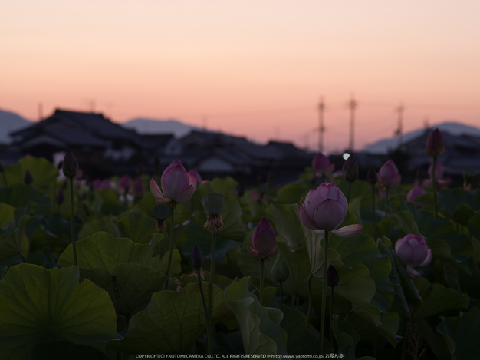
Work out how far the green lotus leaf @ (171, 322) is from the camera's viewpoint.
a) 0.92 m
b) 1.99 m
b
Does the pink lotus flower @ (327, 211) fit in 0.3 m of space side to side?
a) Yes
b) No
a
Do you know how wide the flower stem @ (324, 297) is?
0.01 m
